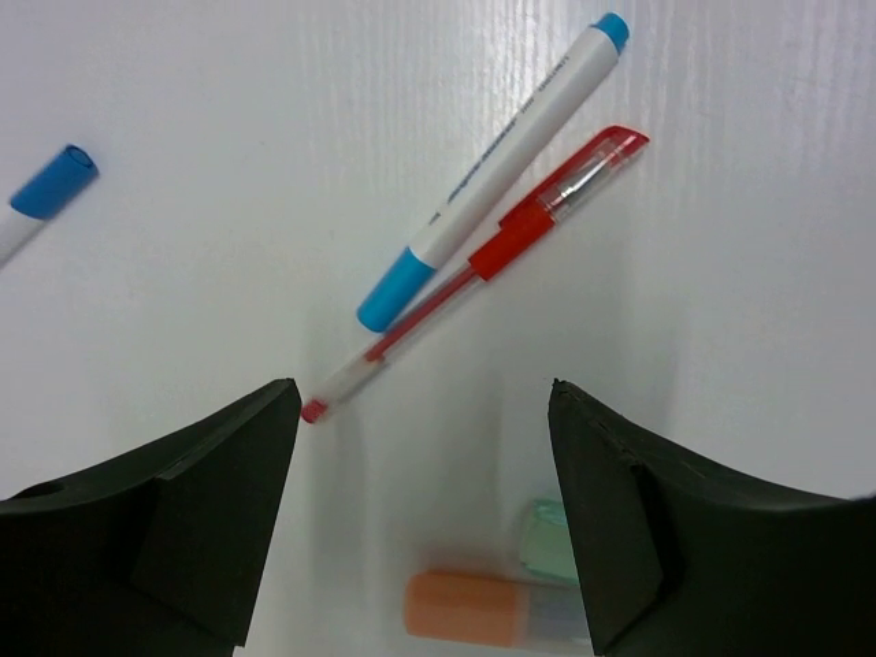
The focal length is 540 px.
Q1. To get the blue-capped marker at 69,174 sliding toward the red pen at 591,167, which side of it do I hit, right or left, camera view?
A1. left

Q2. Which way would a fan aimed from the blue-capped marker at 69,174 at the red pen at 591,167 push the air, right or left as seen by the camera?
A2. right

